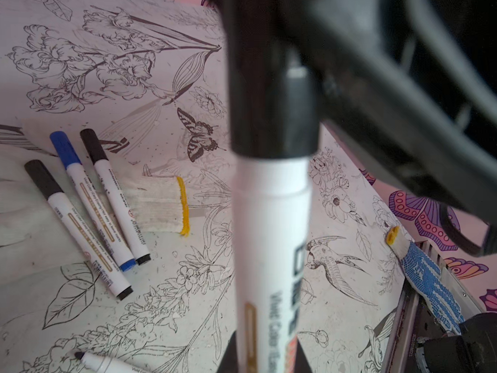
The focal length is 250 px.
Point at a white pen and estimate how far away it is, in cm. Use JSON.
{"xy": [112, 238], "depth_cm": 22.1}
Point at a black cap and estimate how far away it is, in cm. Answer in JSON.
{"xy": [35, 168], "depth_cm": 21.3}
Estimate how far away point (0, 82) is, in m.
0.25
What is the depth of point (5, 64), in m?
0.26
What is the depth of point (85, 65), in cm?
31.3
